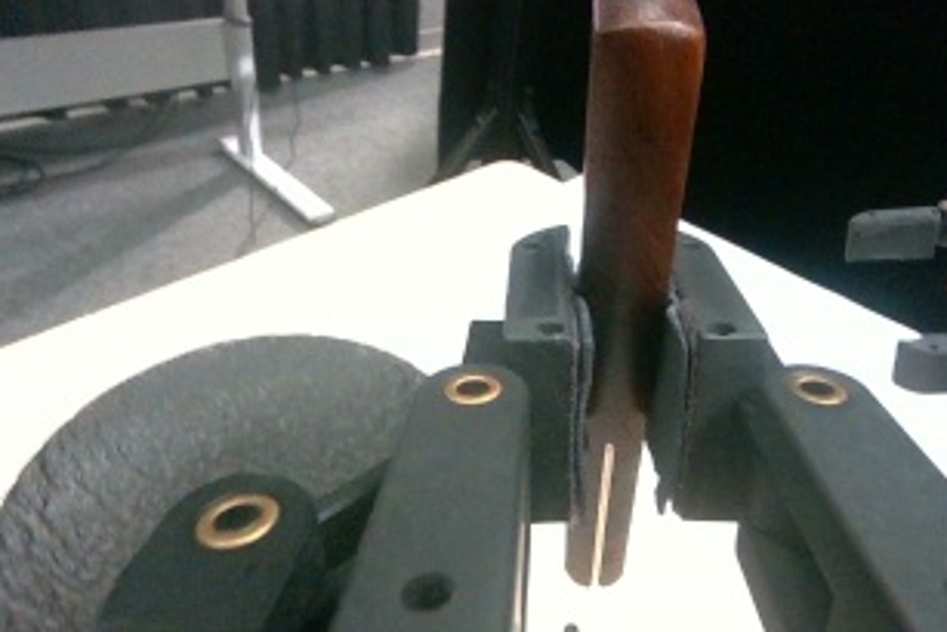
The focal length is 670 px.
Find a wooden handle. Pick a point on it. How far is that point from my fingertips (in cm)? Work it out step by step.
Where the fingertips would meet: pixel (600, 307), depth ≈ 11.4 cm
Wooden handle: pixel (649, 38), depth ≈ 7.1 cm
Ahead = object depth − fingertip depth = 7.1 − 11.4 = -4.3 cm
Right of the fingertips ≈ 0.2 cm
Down from the fingertips ≈ -3.1 cm
Total distance = √(ahead² + right² + down²) = √((-4.3)² + 0.2² + (-3.1)²) = 5.3 cm
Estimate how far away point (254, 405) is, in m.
0.362
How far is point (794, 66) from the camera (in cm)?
105.3
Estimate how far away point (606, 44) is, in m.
0.072
